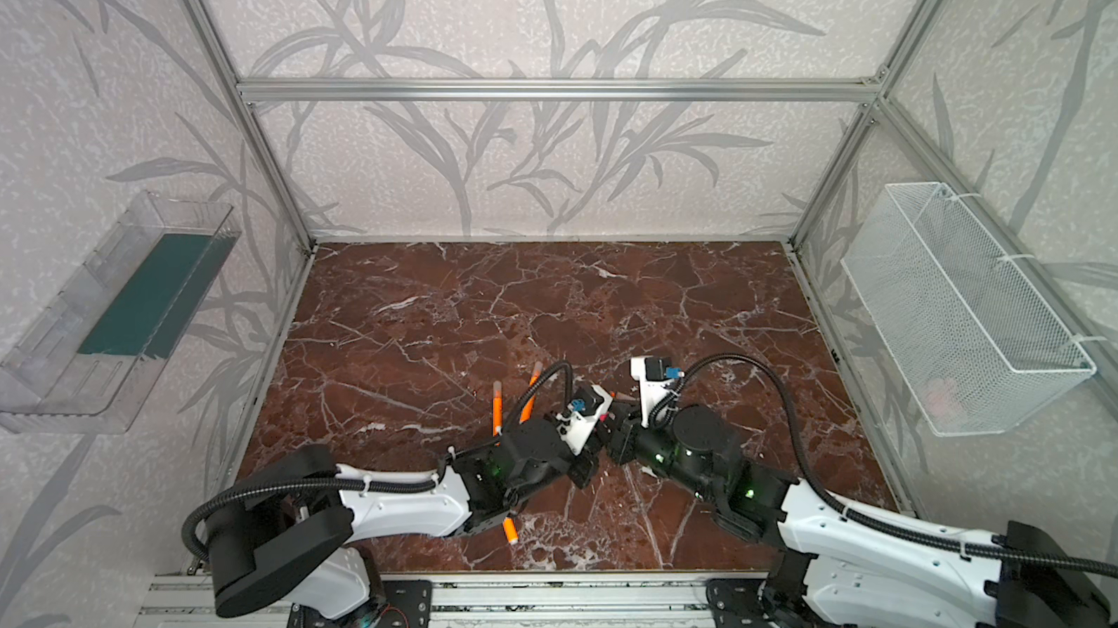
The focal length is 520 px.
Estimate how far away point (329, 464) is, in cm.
47.8
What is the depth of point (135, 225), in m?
0.742
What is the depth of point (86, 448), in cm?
67.1
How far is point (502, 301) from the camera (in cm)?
112.8
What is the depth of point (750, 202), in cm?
120.9
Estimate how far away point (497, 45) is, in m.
0.928
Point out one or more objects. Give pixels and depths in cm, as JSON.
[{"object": "white wire mesh basket", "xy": [981, 355], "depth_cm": 63.5}, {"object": "aluminium front rail", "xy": [470, 613], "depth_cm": 76.3}]
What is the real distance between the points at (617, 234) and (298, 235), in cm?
76.9
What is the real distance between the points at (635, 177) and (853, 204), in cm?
45.8
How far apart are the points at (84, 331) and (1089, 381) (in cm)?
122.2
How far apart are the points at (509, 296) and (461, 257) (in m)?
0.162
